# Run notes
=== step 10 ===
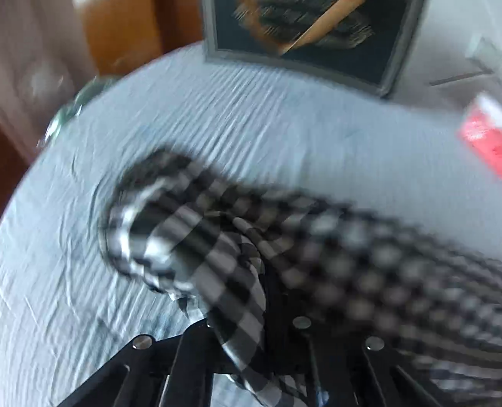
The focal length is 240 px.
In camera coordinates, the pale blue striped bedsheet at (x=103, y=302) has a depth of 142 millimeters.
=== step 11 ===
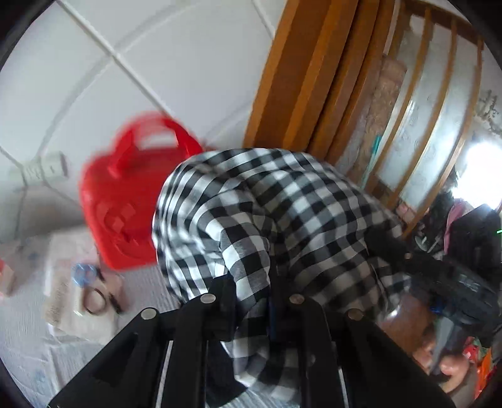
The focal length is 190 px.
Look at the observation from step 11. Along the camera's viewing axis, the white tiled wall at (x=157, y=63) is 329 millimeters out.
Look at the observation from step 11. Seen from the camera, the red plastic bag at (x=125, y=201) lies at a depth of 245 millimeters.
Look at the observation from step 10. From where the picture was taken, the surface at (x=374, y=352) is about 59 millimeters away.
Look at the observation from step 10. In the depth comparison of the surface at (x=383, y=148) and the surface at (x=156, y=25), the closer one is the surface at (x=383, y=148).
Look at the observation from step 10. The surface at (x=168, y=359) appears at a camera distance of 67 millimeters.
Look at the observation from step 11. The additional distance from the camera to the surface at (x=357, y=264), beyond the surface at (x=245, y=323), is 32 millimeters.
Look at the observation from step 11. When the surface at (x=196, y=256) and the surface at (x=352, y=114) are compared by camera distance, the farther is the surface at (x=352, y=114).
